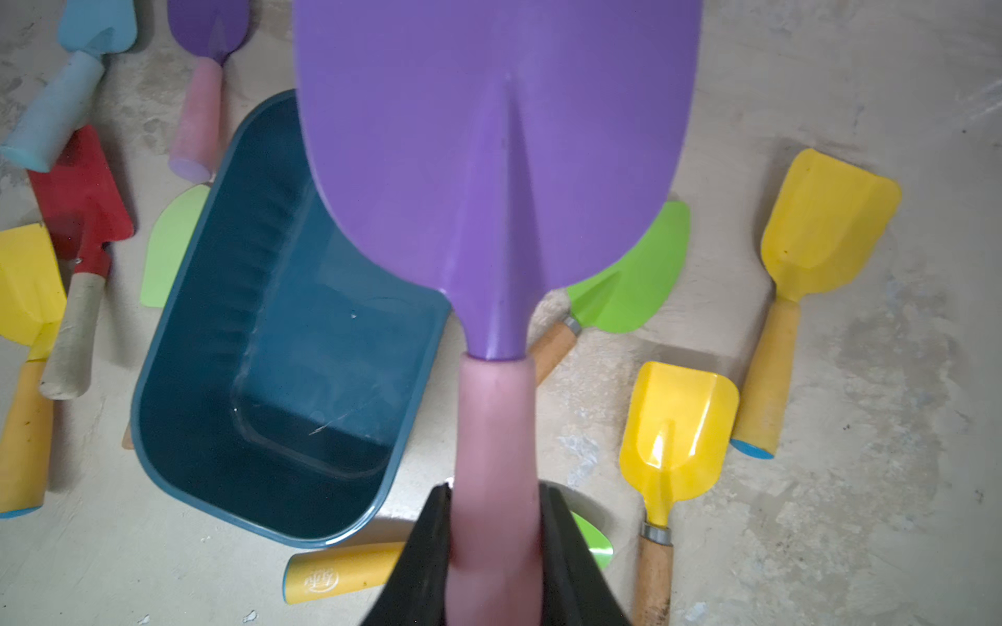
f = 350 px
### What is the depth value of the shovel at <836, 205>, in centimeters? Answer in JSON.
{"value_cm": 26.0}

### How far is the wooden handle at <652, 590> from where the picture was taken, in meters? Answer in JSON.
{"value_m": 0.230}

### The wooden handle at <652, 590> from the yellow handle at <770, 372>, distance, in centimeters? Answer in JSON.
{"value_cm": 15.6}

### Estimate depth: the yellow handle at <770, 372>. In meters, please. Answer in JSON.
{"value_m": 0.240}

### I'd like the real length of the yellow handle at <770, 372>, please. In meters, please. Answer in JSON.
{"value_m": 0.107}

